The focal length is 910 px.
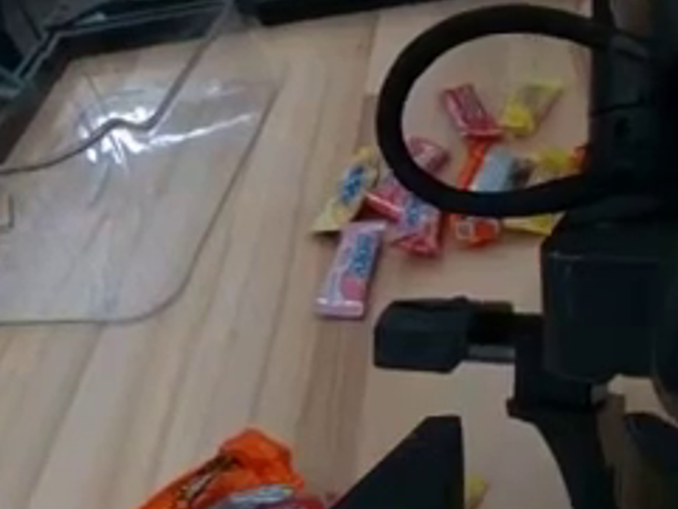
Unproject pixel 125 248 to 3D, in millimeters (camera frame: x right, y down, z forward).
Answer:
(-116, -2, 521)

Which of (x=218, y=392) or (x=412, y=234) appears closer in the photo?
(x=218, y=392)

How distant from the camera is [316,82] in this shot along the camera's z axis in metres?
0.610

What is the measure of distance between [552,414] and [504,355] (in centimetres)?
2.5

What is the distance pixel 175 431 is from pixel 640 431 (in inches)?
13.28

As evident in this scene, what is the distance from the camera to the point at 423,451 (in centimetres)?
9.2

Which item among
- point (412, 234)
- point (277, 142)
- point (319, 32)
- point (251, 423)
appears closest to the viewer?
point (251, 423)

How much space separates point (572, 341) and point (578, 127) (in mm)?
314

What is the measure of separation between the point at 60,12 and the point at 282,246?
34.9 cm

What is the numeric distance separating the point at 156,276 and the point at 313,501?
19.0 cm

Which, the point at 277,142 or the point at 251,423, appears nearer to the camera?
the point at 251,423

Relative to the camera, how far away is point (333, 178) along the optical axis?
1.719 feet

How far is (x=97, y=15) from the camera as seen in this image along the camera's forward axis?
0.733m

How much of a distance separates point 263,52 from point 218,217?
182 millimetres

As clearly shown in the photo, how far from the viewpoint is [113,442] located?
41.5 centimetres

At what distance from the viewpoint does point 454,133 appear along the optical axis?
0.523 m

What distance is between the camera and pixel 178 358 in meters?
0.446

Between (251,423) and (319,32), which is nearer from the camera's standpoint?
(251,423)

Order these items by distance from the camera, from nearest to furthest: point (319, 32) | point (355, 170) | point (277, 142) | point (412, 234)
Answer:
point (412, 234) → point (355, 170) → point (277, 142) → point (319, 32)

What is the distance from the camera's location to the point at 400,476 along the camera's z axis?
86mm

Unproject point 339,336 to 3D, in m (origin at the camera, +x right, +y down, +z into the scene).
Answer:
(0.001, 0.038, 0.428)

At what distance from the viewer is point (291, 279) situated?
467 mm

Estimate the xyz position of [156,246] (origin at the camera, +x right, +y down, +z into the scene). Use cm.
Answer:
(-9.9, -0.4, 51.6)
